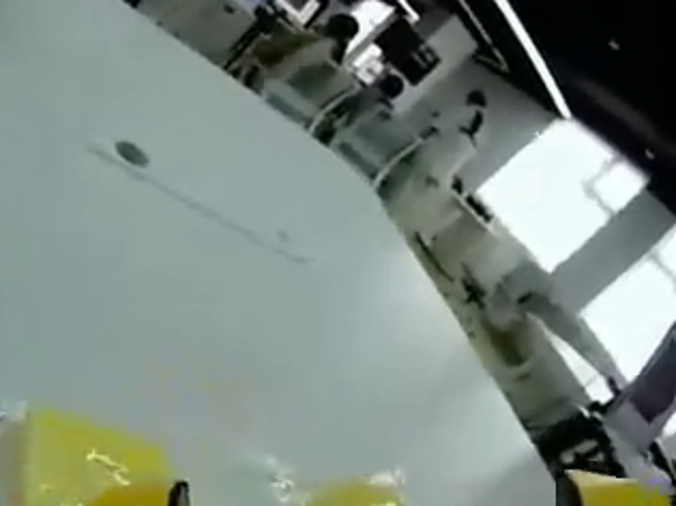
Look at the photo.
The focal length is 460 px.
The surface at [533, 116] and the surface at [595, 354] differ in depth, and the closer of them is the surface at [595, 354].
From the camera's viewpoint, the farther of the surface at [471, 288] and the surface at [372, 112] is the surface at [471, 288].
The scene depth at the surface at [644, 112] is 3.74 metres.
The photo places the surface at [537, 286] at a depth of 4.54 metres.
